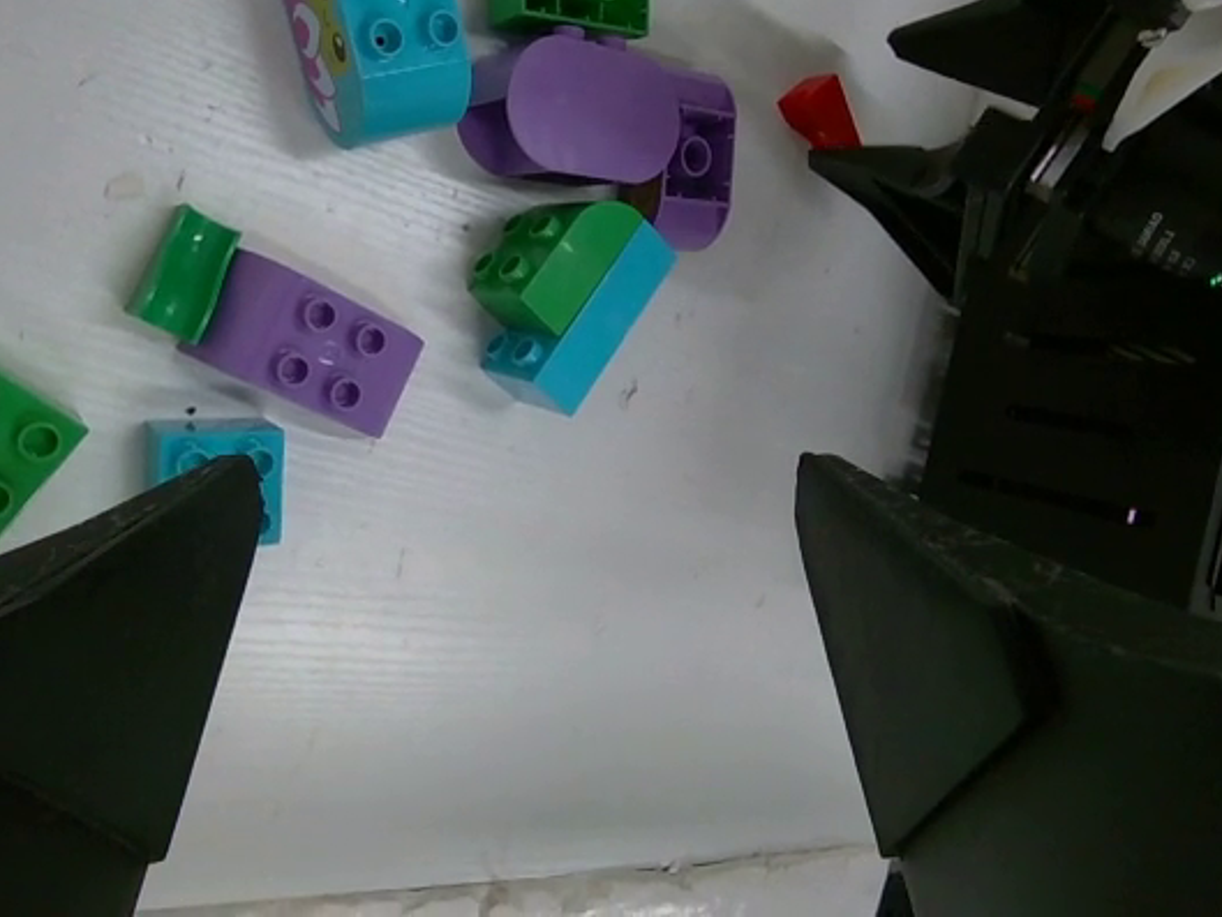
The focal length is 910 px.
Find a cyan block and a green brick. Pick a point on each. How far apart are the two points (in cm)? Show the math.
Cyan block: at (183, 444), depth ≈ 22.5 cm
Green brick: at (553, 257), depth ≈ 26.3 cm
Difference in the image plane ≈ 10.6 cm
Depth difference = 26.3 - 22.5 = 3.8 cm
Total distance = √(difference in the image plane² + depth difference²) = √(10.6² + 3.8²) = 11.3 cm
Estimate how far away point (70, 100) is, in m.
0.216
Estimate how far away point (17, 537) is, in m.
0.221
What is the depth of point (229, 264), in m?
0.234
